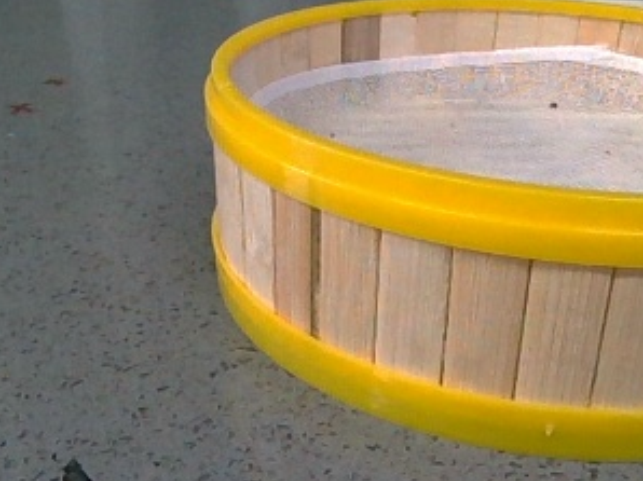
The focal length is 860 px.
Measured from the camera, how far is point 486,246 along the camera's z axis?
0.183 m

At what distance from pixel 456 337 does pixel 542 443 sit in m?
0.034

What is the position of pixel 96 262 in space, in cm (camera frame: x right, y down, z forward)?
(-7.4, 0.8, 29.4)

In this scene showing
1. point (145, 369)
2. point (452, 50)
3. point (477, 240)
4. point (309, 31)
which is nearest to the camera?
point (477, 240)

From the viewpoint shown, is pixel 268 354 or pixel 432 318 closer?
pixel 432 318

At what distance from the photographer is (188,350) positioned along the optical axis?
24.6cm

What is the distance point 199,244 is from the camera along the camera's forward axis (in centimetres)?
30.7

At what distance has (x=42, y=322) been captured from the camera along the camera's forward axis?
0.259m

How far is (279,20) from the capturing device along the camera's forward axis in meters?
0.328

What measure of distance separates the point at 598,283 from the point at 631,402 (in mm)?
33

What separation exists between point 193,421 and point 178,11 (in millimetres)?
515

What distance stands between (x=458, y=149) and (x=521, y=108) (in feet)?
0.180

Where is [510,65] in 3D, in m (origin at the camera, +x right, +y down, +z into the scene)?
(0.081, -0.074, 0.376)

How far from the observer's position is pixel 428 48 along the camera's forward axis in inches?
14.62

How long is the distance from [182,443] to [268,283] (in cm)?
4.8

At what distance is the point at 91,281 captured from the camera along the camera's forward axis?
28.2cm

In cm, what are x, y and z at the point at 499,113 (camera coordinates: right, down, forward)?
(7.4, -5.2, 35.9)

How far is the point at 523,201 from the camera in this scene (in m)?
0.180

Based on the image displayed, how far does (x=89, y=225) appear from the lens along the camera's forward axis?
12.66 inches

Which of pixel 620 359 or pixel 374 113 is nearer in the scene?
pixel 620 359

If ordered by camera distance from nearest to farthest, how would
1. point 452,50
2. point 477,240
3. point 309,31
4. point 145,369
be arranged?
point 477,240
point 145,369
point 309,31
point 452,50

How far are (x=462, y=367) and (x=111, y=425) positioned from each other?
0.088 meters

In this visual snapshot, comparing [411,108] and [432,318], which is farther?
[411,108]
